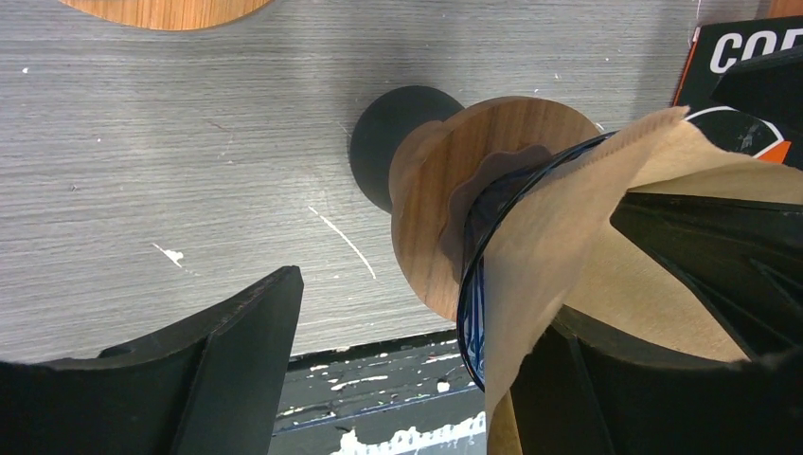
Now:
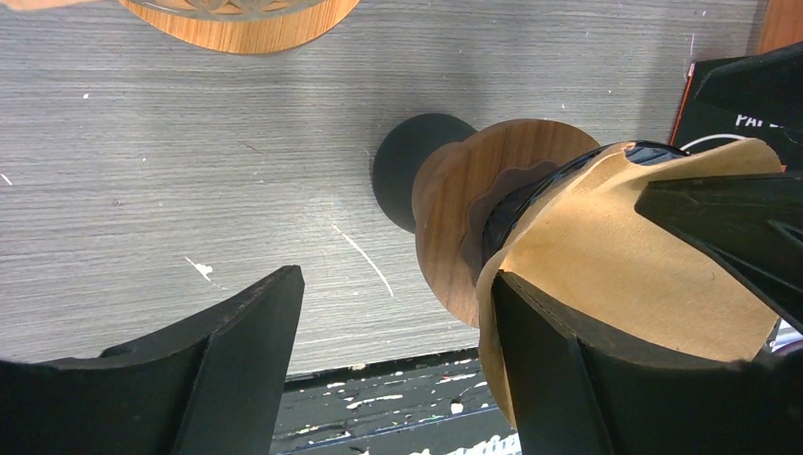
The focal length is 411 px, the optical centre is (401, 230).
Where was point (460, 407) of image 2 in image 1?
[447, 385]
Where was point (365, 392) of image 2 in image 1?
[350, 374]
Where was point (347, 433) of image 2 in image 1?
[333, 414]
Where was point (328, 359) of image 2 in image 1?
[310, 343]
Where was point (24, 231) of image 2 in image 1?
out of view
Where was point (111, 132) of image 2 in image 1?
[58, 110]
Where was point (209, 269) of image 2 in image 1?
[180, 255]
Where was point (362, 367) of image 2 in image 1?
[346, 349]
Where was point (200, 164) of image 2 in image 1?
[161, 144]
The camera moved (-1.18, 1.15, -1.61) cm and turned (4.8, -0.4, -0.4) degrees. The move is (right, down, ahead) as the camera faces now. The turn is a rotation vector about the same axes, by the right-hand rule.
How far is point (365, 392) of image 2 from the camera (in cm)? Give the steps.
Match in image 1: (350, 374)
Lens distortion: small
Corrected for the turn = (350, 374) rotated by (-4.8, 0.4, 0.4) degrees = (350, 413)
Disparity in y = 413 − 392 = 21 px
Pixels from centre = 413 − 230 = 183 px
Depth = (focal length × move down − pixels from centre × move ahead) / disparity = (411 × 1.15 − 183 × (-1.61)) / 21 = (472.65 − (-294.63)) / 21 = 767.28 / 21 = 36.5 cm
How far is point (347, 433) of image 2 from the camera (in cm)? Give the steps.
Match in image 1: (333, 414)
Lens distortion: small
Corrected for the turn = (333, 414) rotated by (-4.8, 0.4, 0.4) degrees = (332, 456)
Disparity in y = 456 − 433 = 23 px
Pixels from centre = 456 − 230 = 226 px
Depth = (focal length × move down − pixels from centre × move ahead) / disparity = (411 × 1.15 − 226 × (-1.61)) / 23 = (472.65 − (-363.86)) / 23 = 836.51 / 23 = 36.4 cm
